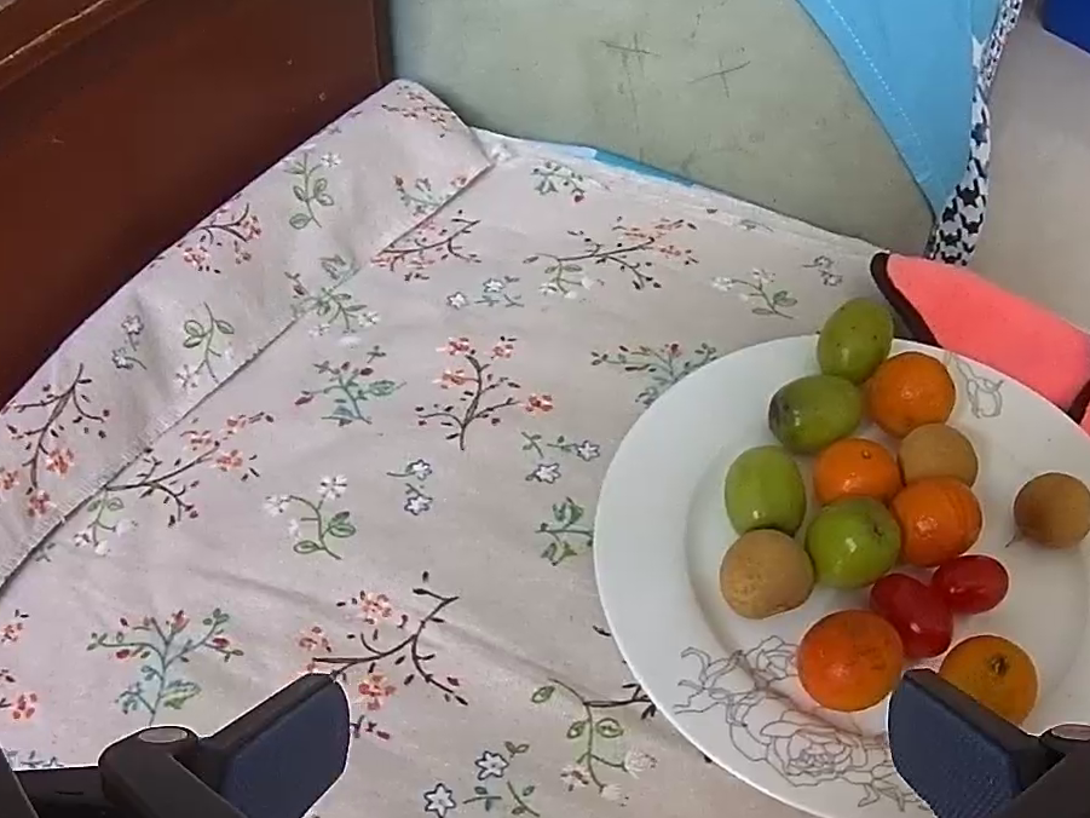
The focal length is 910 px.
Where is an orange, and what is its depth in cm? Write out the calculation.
Pixel: (846, 664)
Edges: (799, 660), (903, 660)
Size in the image = 903 − 799 = 104 px
Actual size ≈ 3.1 cm
Depth = focal length × actual size / size in the image = 910 × 3.1 / 104 = 27.1 cm
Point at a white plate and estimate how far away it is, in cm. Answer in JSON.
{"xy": [1088, 615], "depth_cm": 28.2}
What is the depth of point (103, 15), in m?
0.256
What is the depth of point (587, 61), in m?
0.437
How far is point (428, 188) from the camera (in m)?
0.430
